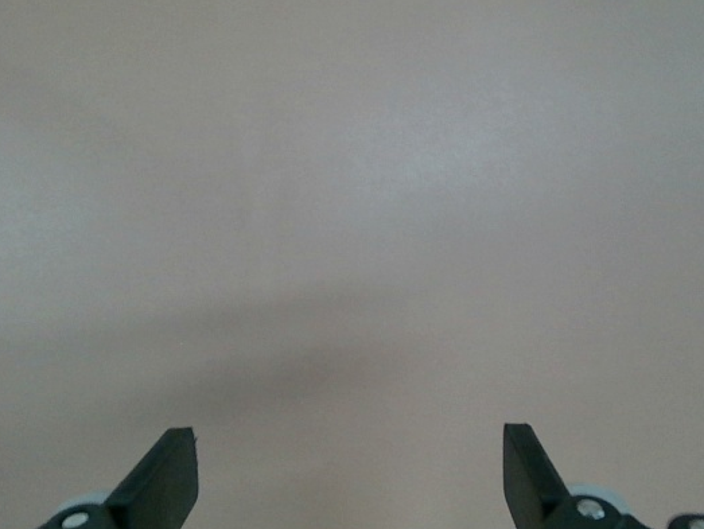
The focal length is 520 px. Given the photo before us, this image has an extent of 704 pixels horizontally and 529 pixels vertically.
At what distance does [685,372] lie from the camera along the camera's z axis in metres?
0.638

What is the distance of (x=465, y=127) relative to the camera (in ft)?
2.022

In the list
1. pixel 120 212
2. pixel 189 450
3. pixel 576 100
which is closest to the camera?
pixel 189 450

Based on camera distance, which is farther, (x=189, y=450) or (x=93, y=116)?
(x=93, y=116)

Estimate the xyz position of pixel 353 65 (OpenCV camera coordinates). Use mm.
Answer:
(2, -238, 614)

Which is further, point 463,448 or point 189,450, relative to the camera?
point 463,448

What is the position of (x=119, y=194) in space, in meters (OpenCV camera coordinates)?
(-0.282, -0.085, 0.645)

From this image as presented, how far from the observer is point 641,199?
2.019 ft

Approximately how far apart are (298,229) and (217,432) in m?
0.276

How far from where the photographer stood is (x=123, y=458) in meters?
0.681

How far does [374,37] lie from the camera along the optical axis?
60.9 centimetres

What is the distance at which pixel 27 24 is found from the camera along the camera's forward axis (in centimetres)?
62.7

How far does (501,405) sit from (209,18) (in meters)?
0.593

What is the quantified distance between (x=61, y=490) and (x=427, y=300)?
0.522m

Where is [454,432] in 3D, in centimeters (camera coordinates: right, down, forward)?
(13.0, 21.3, 65.9)

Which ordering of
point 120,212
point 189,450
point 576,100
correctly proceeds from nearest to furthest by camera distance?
1. point 189,450
2. point 576,100
3. point 120,212

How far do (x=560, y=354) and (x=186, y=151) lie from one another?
1.720 feet

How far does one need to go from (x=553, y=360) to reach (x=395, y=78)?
15.70 inches

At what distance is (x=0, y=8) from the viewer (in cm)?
62.6

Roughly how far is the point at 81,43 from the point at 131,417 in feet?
1.510

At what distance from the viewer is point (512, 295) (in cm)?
63.7

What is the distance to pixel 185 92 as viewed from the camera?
0.627 metres

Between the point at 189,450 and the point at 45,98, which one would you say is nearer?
the point at 189,450
